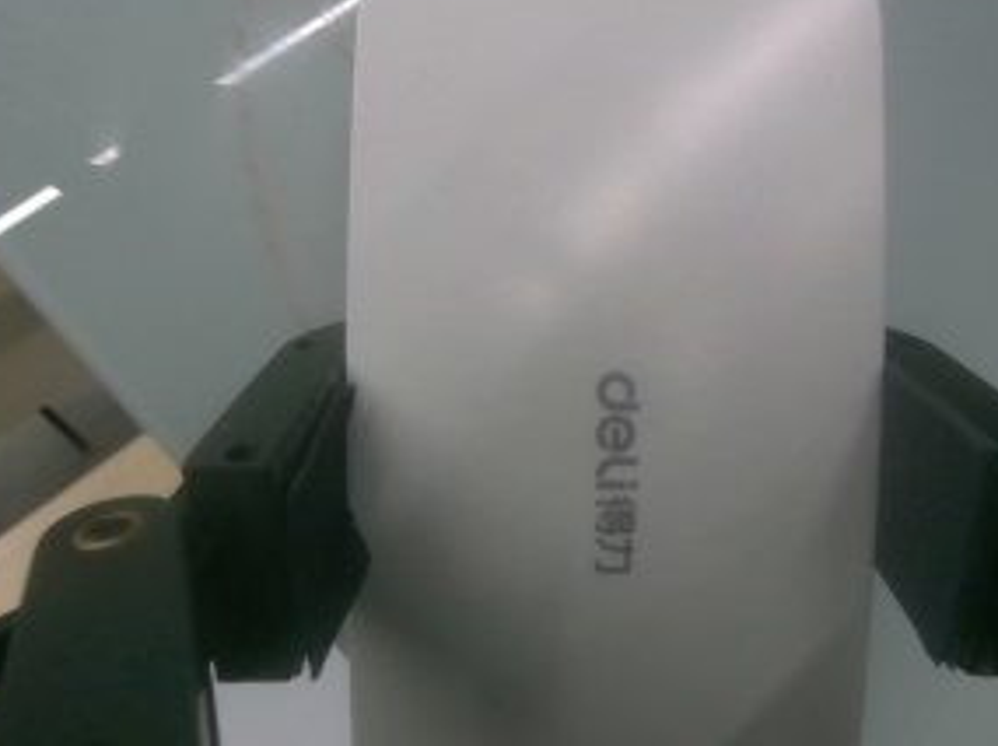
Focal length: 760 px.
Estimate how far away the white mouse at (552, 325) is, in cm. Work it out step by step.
Physical size ≈ 6.0 cm
Edges: (351, 325), (884, 325)
Apparent size = 884 - 351 = 533 px
Distance from the camera = focal length * physical size / apparent size = 760 * 6.0 / 533 = 8.6 cm
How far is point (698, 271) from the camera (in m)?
0.08
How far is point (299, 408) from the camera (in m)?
0.08
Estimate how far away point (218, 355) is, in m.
0.11
